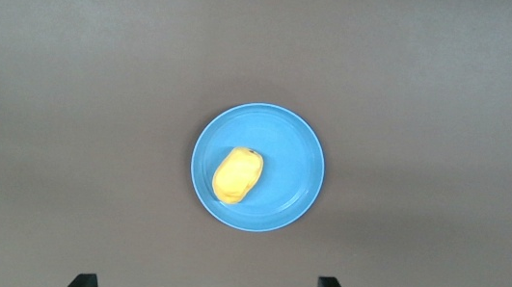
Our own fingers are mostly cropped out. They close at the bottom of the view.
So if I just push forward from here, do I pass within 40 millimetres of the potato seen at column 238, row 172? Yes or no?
Yes.
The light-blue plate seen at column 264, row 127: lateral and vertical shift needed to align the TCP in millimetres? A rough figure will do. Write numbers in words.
Right: fifty-eight millimetres, then up: forty-three millimetres.
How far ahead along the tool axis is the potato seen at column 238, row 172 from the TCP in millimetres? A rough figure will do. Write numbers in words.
Three hundred sixty-six millimetres.
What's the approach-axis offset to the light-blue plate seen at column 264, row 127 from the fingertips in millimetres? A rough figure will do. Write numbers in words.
Four hundred nine millimetres.
